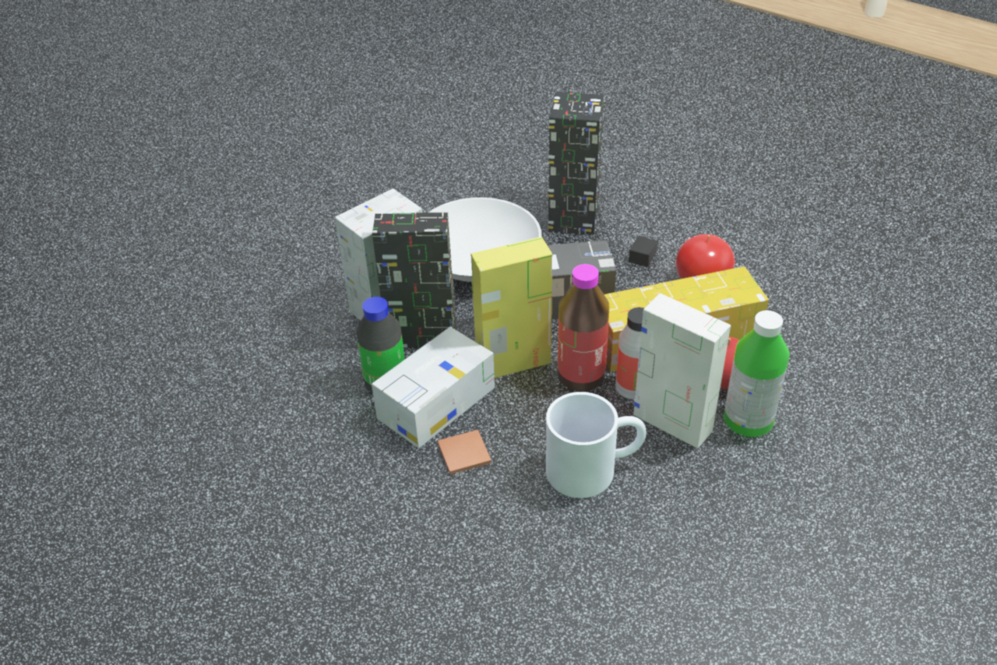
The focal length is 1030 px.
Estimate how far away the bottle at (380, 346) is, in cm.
132.1
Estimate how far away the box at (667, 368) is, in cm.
120.2
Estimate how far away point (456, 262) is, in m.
1.497
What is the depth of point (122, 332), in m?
1.410
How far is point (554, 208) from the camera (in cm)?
152.2
